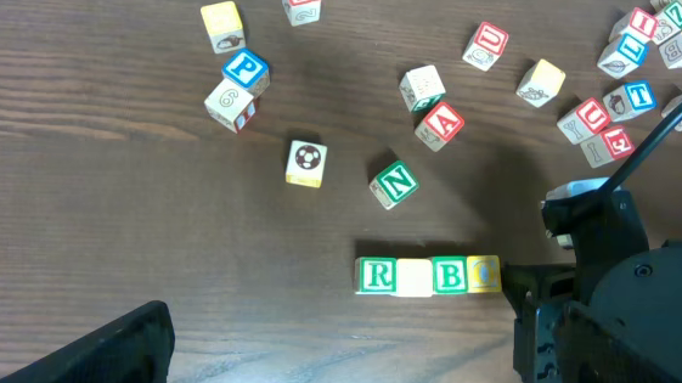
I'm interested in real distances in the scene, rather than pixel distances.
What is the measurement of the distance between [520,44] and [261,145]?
300mm

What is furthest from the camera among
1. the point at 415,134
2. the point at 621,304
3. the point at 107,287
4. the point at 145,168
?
the point at 415,134

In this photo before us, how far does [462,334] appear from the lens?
1.121 feet

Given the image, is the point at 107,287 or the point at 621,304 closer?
the point at 621,304

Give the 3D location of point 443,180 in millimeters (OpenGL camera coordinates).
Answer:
(97, 10, -372)

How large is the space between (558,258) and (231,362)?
12.10 inches

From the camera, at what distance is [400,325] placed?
338 millimetres

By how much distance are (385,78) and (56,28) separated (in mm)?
304

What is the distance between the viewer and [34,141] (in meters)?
0.338

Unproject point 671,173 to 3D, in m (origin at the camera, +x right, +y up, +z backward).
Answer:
(0.357, 0.020, -0.404)

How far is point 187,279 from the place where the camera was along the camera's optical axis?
1.076 ft

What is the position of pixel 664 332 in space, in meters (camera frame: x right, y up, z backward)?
(0.123, -0.054, -0.144)

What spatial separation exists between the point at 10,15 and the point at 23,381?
1.402 ft

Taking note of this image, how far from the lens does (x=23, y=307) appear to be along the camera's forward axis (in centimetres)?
31.0

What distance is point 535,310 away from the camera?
0.233m

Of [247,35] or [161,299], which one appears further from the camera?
[247,35]

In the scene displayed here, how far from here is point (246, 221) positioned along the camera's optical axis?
34.3cm

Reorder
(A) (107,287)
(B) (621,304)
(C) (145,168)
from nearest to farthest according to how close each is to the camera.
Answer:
(B) (621,304)
(A) (107,287)
(C) (145,168)

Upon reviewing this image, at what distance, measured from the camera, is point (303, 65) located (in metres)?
0.383

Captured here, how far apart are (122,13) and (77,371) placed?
395 millimetres

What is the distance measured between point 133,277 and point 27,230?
3.57 inches

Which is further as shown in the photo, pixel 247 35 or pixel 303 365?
pixel 247 35

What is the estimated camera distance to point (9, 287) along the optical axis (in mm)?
312
